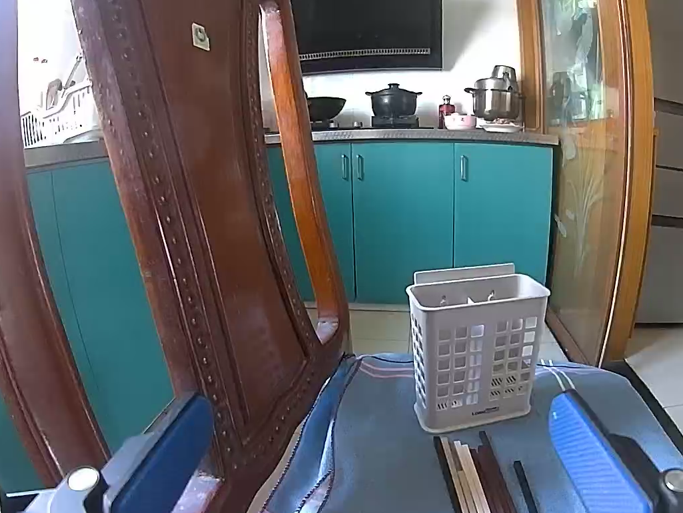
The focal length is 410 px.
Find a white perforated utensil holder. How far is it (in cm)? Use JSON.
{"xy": [476, 326], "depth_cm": 39.4}
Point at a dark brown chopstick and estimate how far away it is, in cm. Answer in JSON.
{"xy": [438, 447], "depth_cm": 40.0}
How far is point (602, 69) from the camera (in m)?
1.035
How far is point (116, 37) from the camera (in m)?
0.182
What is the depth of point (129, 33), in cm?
19.1
